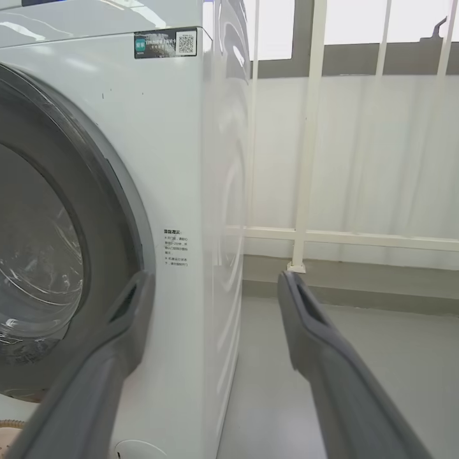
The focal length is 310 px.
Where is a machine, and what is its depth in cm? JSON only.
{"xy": [37, 118], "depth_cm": 31.7}
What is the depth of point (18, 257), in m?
0.487
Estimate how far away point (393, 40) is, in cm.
95.3
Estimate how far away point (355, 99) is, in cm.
102.7
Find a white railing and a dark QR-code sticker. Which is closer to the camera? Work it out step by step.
White railing: at (300, 234), depth ≈ 112.1 cm
Dark QR-code sticker: at (159, 43), depth ≈ 30.5 cm
Comparison: 30.5 < 112.1
Closer: dark QR-code sticker
